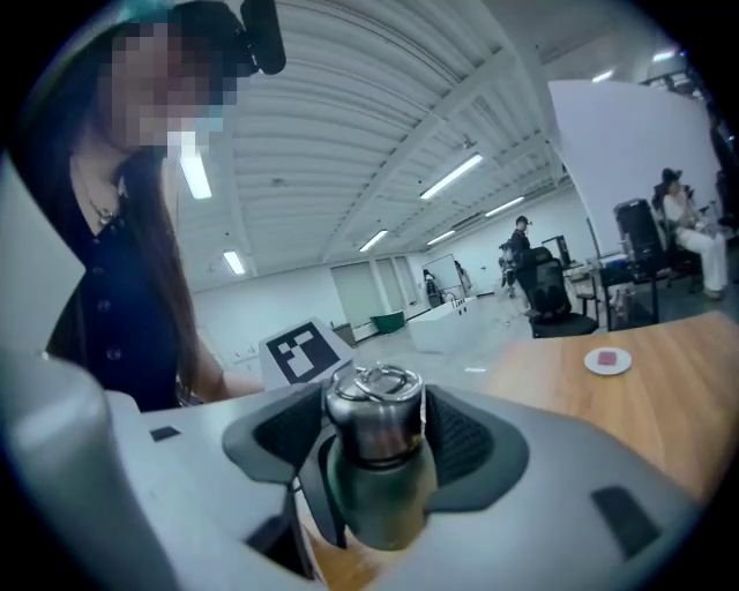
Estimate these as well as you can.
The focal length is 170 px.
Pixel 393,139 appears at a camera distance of 1601 mm.
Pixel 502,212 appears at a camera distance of 3993 mm.
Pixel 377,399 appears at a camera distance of 68 mm.
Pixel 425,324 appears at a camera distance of 2797 mm.
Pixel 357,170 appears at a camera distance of 2007 mm.
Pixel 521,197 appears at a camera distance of 3374 mm.
